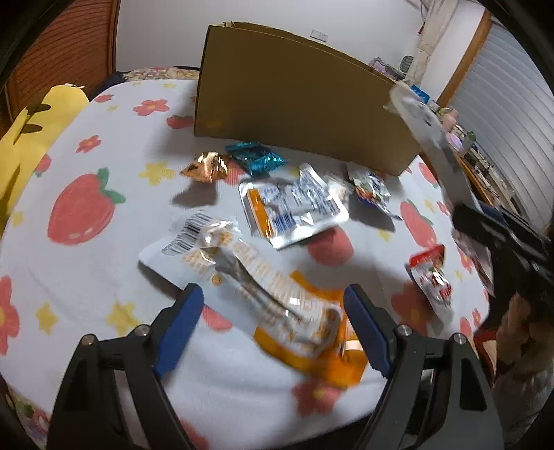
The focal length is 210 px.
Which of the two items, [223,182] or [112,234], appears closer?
[112,234]

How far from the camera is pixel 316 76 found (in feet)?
0.511

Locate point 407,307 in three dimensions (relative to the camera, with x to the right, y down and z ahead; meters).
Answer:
(0.124, 0.073, 0.162)

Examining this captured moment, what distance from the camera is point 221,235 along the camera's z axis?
0.128 metres

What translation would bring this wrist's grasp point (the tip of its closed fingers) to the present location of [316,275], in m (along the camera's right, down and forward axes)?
(0.031, -0.001, 0.024)

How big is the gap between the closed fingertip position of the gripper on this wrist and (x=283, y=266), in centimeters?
1.9

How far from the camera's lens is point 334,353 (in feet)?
0.389

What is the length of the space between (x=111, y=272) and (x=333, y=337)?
150mm

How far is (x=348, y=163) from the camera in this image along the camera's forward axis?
25.3 centimetres

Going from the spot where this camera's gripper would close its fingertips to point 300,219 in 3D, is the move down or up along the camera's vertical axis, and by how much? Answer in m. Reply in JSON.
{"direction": "up", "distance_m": 0.042}

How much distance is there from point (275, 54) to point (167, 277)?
18.9 centimetres

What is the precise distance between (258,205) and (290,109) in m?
0.107

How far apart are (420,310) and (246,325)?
0.169m

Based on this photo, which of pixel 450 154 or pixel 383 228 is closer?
pixel 450 154

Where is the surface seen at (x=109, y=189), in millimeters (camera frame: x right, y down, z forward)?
(-140, -34, 137)

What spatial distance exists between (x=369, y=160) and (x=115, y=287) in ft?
1.010

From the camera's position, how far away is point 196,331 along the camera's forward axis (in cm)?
10.8

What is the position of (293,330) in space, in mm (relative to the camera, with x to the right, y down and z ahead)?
(11, 60, 116)

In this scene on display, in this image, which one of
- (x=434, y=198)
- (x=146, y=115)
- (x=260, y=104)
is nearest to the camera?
(x=260, y=104)

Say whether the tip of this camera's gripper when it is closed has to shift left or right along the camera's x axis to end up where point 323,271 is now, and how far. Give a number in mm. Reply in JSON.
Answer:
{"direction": "right", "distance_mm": 37}

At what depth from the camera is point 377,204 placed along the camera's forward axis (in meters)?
0.205

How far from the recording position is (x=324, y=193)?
0.181 metres

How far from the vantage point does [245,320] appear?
0.119 metres

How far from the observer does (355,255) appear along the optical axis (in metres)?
0.176

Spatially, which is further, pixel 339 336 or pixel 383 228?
pixel 383 228

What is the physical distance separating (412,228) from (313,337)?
0.662 feet

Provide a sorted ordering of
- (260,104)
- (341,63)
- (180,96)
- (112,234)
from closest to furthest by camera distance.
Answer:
(112,234), (341,63), (260,104), (180,96)
